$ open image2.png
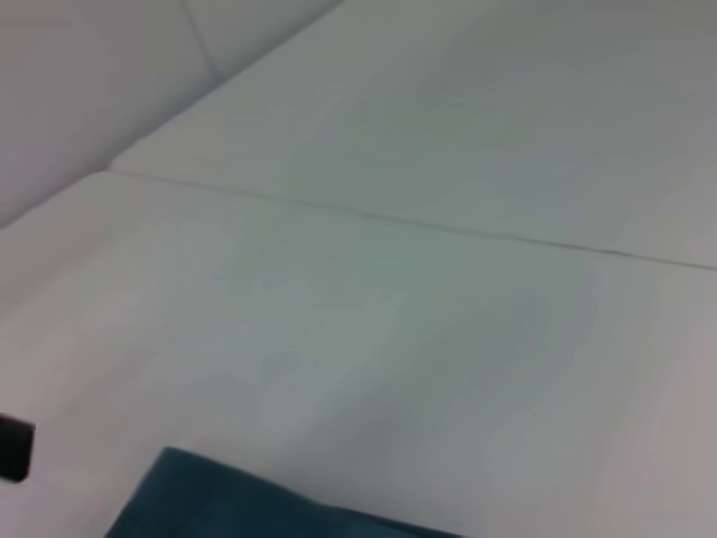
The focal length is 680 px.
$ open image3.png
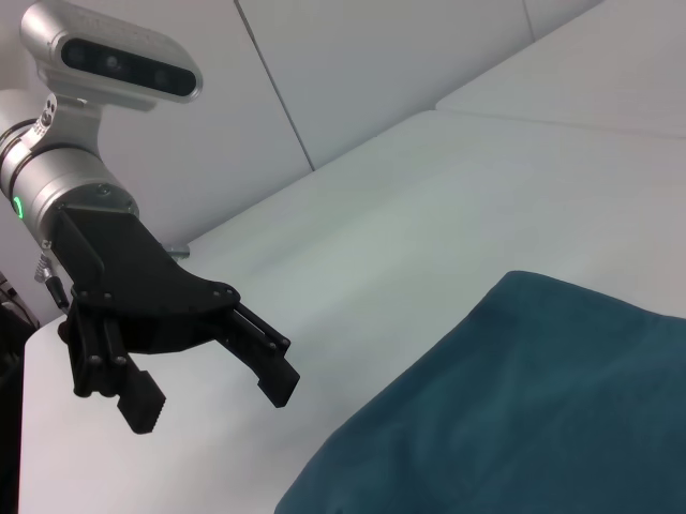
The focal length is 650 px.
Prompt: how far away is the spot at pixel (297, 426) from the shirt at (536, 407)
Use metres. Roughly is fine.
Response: 0.16 metres

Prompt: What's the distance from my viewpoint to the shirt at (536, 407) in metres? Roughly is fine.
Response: 0.33 metres

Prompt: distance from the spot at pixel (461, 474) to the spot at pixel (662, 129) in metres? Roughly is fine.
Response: 0.38 metres

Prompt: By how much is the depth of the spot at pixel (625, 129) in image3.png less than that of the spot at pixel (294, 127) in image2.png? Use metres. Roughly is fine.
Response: 0.09 metres

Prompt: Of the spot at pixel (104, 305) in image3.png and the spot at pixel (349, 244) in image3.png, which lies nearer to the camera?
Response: The spot at pixel (104, 305) in image3.png

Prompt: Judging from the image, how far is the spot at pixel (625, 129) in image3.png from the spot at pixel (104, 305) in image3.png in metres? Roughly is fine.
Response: 0.48 metres

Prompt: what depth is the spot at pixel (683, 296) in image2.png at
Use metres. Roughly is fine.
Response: 0.33 metres

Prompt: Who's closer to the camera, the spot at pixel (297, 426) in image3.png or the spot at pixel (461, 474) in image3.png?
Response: The spot at pixel (461, 474) in image3.png

